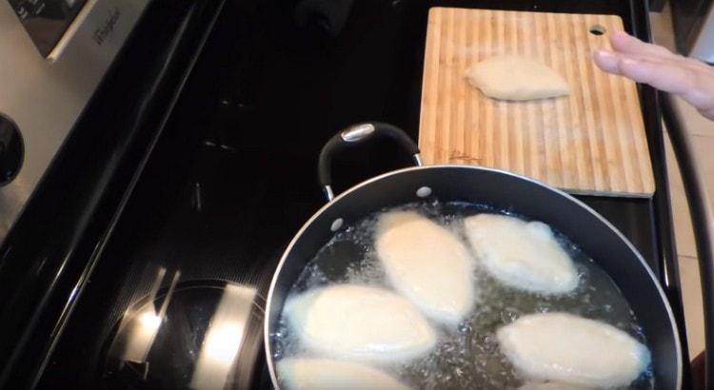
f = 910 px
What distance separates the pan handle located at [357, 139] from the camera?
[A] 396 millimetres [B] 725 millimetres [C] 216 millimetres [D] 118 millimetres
B
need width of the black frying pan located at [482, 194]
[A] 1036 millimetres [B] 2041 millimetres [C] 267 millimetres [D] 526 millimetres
C
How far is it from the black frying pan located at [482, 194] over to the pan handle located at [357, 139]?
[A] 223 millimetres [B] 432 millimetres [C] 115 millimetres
C
